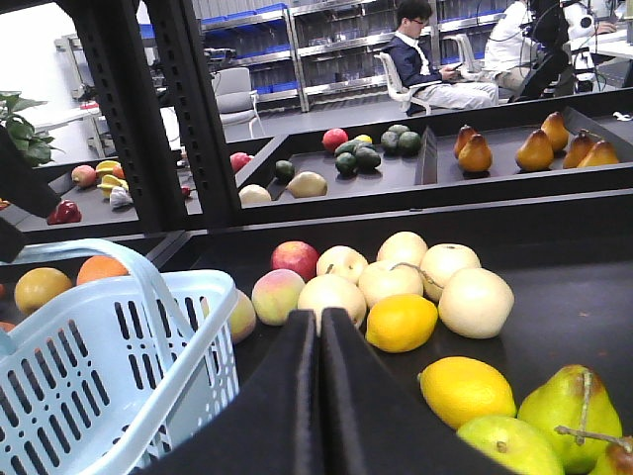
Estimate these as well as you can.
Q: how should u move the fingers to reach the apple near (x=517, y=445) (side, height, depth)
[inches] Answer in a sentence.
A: Head 5.6 inches right, 7.9 inches down and 6.5 inches forward.
